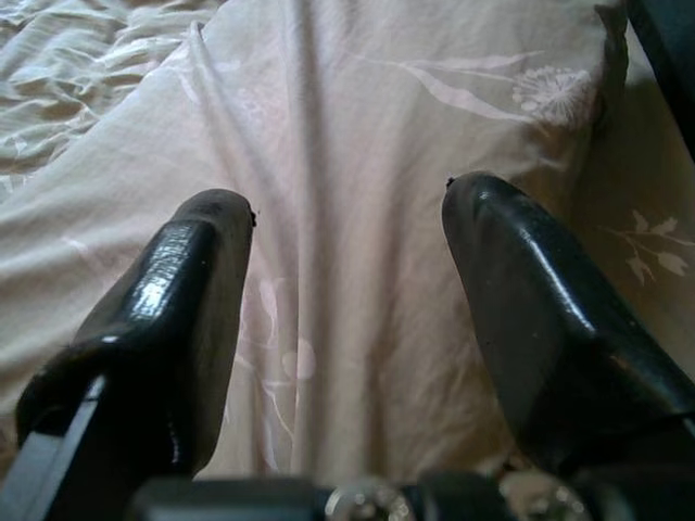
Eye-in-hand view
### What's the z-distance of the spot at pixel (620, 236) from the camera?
Close to 0.388 m.

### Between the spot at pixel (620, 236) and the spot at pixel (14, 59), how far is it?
Looks like 0.709 m.

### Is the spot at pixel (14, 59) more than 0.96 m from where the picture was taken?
no

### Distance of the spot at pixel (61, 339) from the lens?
0.233 m from the camera.

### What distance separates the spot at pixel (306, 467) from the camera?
0.185 m from the camera.

